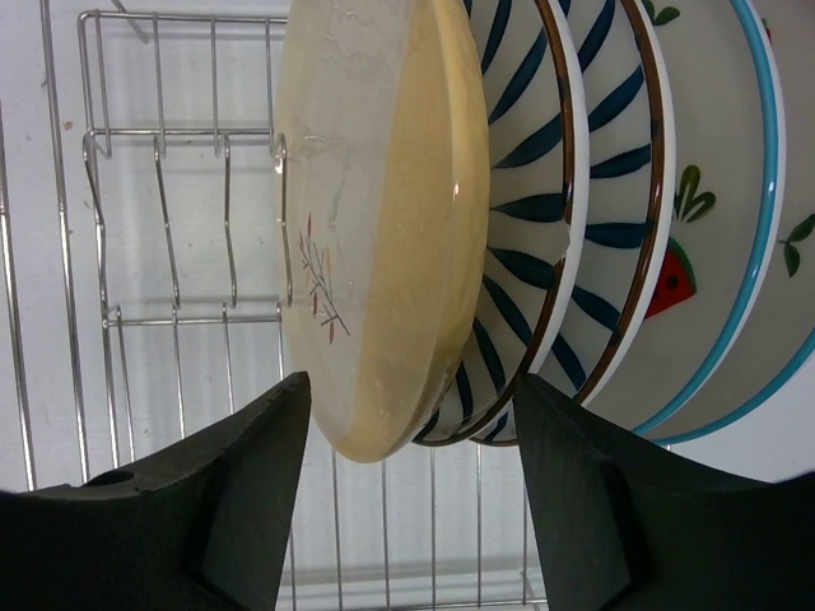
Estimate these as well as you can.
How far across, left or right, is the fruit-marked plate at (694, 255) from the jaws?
8.7 centimetres to the right.

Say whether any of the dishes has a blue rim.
Yes, one does.

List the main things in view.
A metal wire rack, several patterned dishes, a white surface and two black gripper fingers.

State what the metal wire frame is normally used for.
Holding dishes while they dry.

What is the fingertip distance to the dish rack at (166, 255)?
22.9 centimetres.

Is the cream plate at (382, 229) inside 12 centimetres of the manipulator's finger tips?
Yes.

